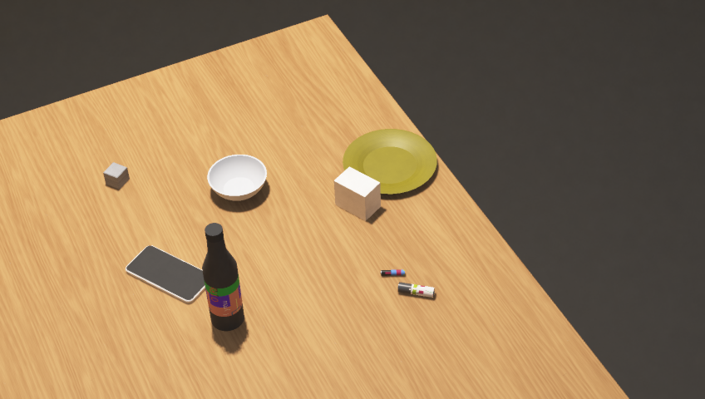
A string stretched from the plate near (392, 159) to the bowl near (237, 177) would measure 31 cm.
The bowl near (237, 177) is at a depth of 262 cm.
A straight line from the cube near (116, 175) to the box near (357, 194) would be 48 cm long.
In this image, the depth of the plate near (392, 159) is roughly 264 cm.
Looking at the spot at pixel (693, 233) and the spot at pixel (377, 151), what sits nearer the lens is the spot at pixel (377, 151).
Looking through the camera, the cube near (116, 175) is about 259 cm away.
